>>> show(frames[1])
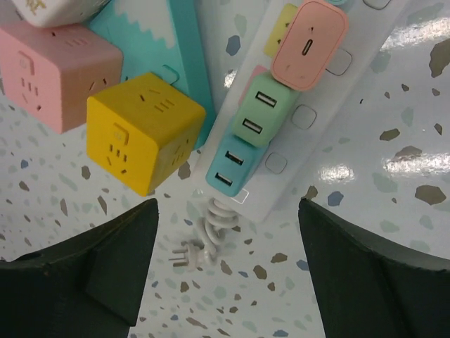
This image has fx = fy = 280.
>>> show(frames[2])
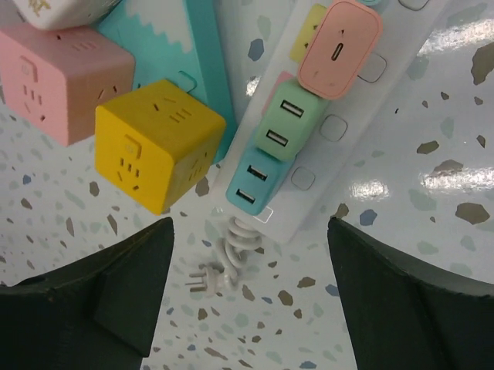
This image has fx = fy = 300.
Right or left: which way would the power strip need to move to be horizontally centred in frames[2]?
left
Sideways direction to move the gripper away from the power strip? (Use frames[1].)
left
